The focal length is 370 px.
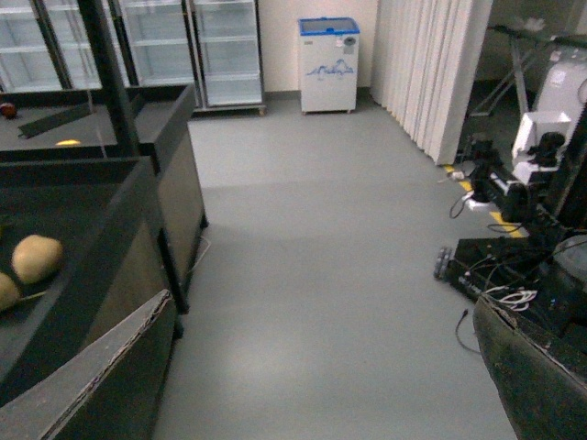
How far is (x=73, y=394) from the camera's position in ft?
0.208

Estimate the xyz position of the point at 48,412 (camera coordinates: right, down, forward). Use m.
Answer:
(-0.040, 0.031, 0.060)

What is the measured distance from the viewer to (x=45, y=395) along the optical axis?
0.064m

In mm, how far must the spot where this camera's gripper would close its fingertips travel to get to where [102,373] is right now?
55

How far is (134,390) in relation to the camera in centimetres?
7.9

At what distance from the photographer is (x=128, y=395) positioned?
77 mm

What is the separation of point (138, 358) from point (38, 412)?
21 mm

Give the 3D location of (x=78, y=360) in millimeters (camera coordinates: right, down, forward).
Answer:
(-42, 26, 70)

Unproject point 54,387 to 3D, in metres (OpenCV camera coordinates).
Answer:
(-0.043, 0.030, 0.066)

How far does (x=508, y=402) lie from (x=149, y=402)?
0.086m

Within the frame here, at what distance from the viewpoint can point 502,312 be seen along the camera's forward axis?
8.9 cm

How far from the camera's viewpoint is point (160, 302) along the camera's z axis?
0.091 meters

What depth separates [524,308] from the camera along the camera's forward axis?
3.328ft

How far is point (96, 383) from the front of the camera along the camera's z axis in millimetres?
67

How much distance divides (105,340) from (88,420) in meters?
0.015

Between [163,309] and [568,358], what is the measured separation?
9.0cm

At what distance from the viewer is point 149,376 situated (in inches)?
3.35

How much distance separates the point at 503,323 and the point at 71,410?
9.1 centimetres
